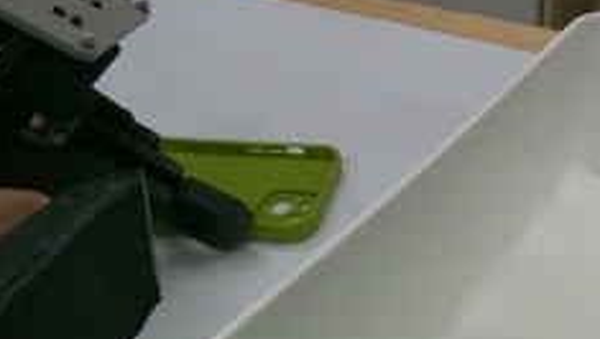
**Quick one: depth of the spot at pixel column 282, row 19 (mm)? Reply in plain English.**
Roughly 575mm from the viewpoint.

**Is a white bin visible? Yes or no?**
yes

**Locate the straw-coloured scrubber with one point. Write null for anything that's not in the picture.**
null

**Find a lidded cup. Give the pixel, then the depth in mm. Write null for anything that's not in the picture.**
null

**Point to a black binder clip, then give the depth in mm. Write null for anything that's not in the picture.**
null

